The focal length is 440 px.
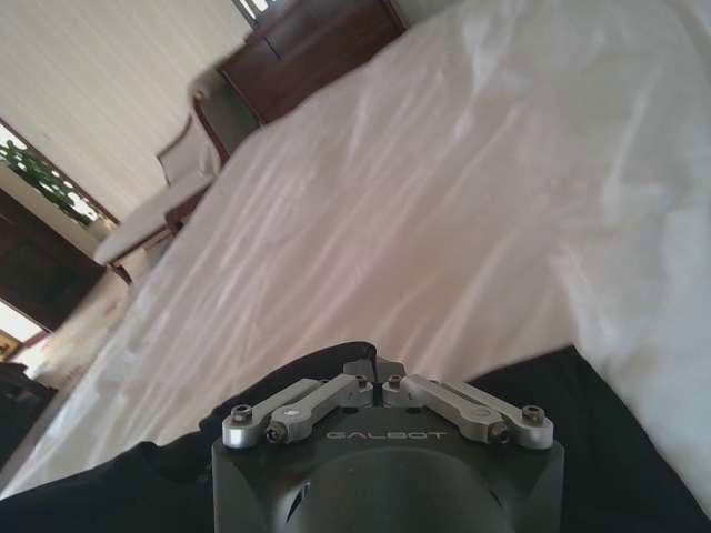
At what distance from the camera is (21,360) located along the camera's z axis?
4074 millimetres

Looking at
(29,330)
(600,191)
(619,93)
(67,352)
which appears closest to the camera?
(600,191)

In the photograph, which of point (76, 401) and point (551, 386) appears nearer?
point (551, 386)

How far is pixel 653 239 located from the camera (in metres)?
0.326

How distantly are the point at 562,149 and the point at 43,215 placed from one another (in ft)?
17.678

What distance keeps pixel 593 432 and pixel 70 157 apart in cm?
460.6

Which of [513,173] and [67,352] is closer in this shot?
[513,173]

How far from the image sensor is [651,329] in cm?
28.2

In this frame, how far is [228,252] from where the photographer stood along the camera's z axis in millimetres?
878

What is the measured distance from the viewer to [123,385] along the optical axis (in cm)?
71.2

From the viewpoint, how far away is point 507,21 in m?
0.812

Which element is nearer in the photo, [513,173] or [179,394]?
[513,173]

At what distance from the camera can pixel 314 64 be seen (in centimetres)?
277.4

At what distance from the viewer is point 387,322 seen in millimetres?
450

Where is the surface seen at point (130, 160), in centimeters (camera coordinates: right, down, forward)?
(-195.2, -97.2, 383.6)

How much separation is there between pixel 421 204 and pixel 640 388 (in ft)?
1.117

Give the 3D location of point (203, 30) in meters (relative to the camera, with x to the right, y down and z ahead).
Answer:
(-1.064, -1.738, 3.130)

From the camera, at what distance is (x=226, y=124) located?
2.964m

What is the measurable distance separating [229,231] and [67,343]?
3392mm

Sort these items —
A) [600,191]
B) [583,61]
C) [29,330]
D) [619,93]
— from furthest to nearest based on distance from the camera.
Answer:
[29,330] → [583,61] → [619,93] → [600,191]

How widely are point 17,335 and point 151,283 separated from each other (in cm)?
427.9

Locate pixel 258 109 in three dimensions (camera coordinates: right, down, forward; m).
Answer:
(-0.638, -1.109, 2.996)

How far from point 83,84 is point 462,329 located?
13.388ft
